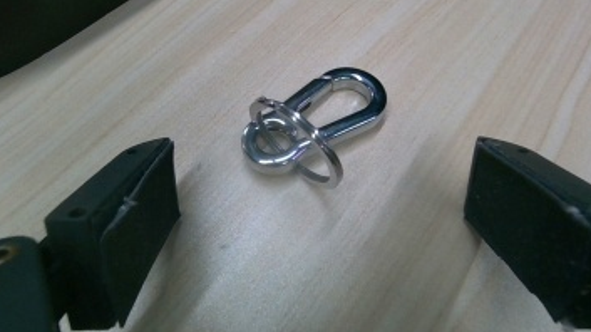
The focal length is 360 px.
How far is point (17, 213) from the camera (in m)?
0.100
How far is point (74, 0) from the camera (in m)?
0.124
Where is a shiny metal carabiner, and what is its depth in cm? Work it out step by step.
Position in the image: (275, 161)
Opposite edges: (251, 106), (358, 133)
Apparent size = sqrt((358 - 251)**2 + (133 - 106)**2) = 110 px
True size ~ 3.4 cm
Depth = focal length * true size / apparent size = 360 * 3.4 / 110 = 11.1 cm
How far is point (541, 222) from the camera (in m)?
0.066
